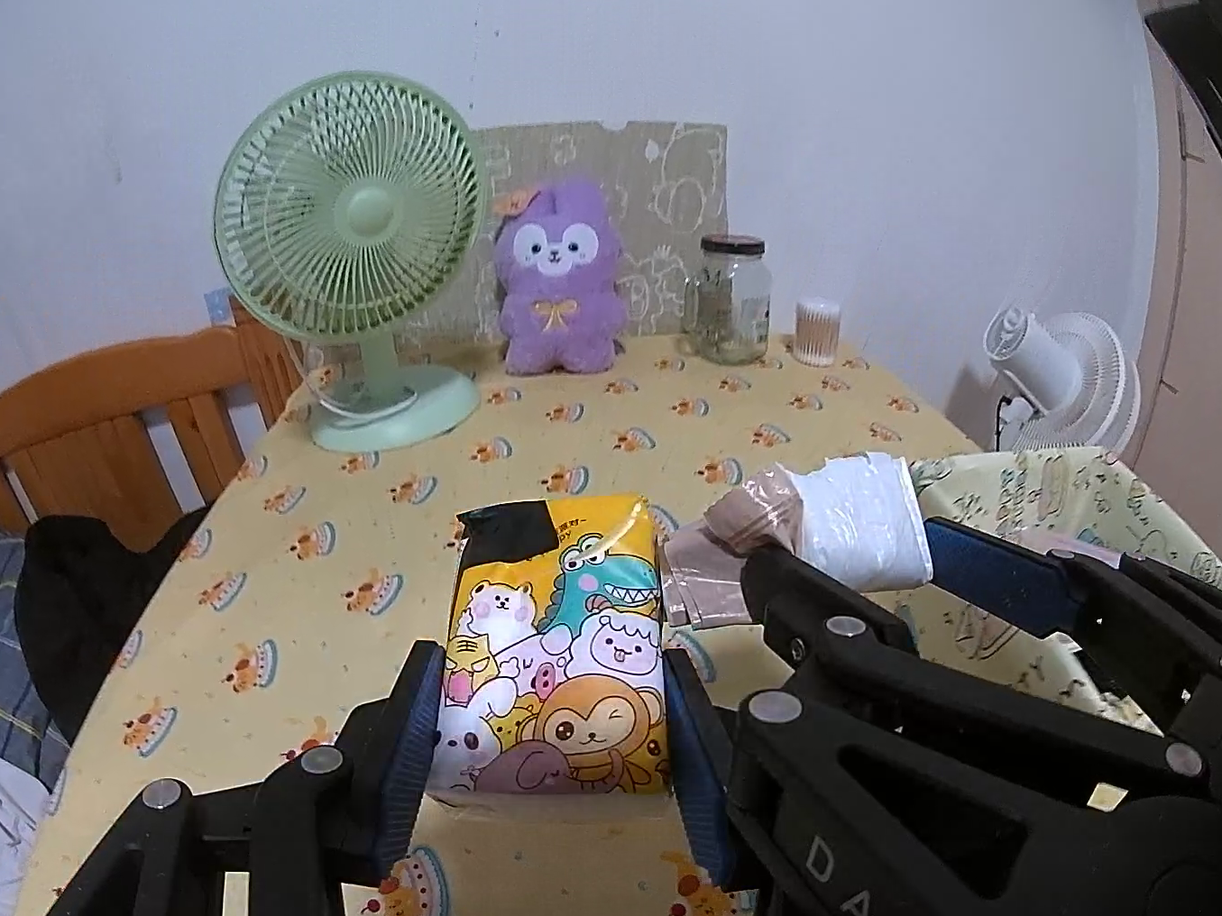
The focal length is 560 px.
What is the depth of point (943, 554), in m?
0.123
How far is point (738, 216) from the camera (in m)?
0.601
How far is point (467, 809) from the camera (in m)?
0.105
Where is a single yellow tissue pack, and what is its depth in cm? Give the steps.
Pixel: (563, 649)
Edges: (446, 644), (662, 644)
Size in the image = 662 - 446 = 216 px
Actual size: about 4.6 cm
Distance = focal length * actual size / size in the image = 560 * 4.6 / 216 = 11.9 cm
